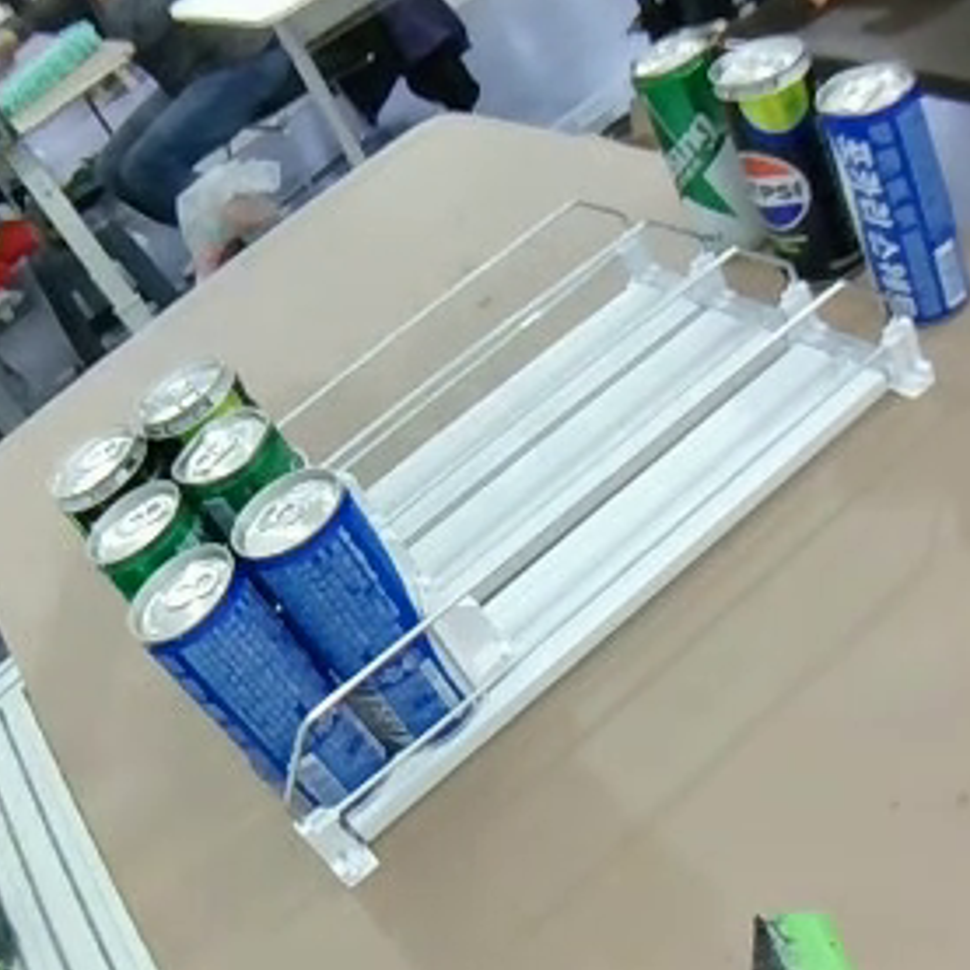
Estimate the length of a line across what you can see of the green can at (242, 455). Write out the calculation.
Real span ≈ 4.9 cm
Endpoints: (192, 501), (273, 428)
Apparent span = sqrt((273 - 192)^2 + (501 - 428)^2) = 109 px
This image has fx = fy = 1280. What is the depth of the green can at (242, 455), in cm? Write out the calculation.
Distance from the camera = focal length * real span / apparent span = 1280 * 4.9 / 109 = 57.5 cm
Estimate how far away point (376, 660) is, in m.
0.532
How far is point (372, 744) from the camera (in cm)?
55.5
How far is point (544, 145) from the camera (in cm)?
98.9
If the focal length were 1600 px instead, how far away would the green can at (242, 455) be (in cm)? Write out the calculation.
Distance from the camera = focal length * real span / apparent span = 1600 * 4.9 / 109 = 71.9 cm
